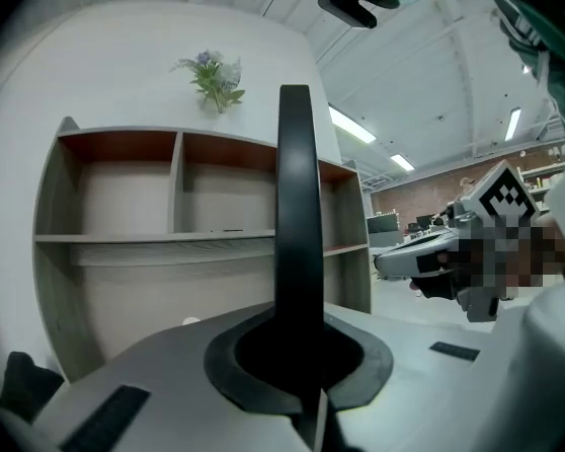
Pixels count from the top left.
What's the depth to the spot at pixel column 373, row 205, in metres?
From the viewpoint of this photo, the spot at pixel column 373, row 205 is 4.906 metres away.
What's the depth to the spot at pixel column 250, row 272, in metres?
From the viewpoint of this photo, the spot at pixel column 250, row 272 is 0.433 metres away.
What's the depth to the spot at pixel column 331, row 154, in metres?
From the viewpoint of this photo, the spot at pixel column 331, row 154 is 0.705 metres away.
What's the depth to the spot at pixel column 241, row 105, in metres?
From the viewpoint of this photo, the spot at pixel column 241, row 105 is 0.496 metres away.
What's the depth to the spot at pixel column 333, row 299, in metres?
From the viewpoint of this photo, the spot at pixel column 333, row 299 is 0.571 metres away.
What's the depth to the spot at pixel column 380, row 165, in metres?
From the viewpoint of this photo, the spot at pixel column 380, row 165 is 3.722 metres away.
